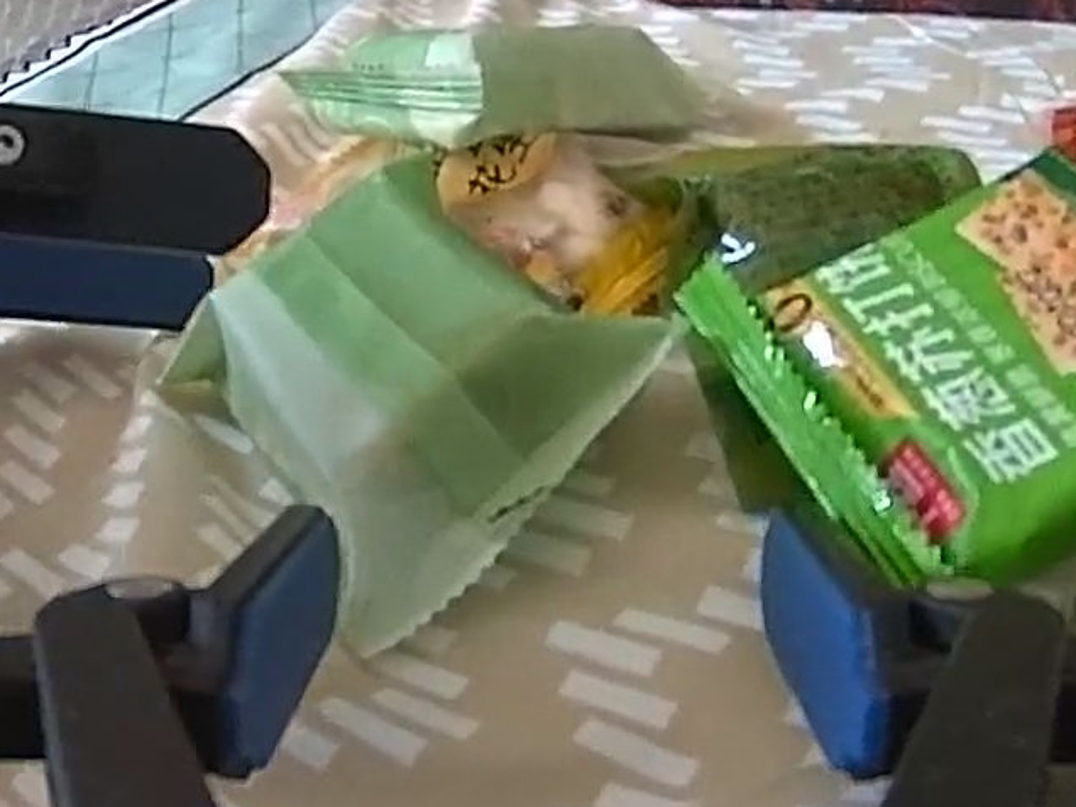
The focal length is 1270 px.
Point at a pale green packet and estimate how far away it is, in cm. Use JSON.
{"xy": [467, 83], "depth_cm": 25.0}
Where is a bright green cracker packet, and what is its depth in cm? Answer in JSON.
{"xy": [1002, 374], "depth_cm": 16.3}
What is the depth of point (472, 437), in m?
0.173
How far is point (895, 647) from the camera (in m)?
0.090
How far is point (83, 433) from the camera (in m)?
0.224
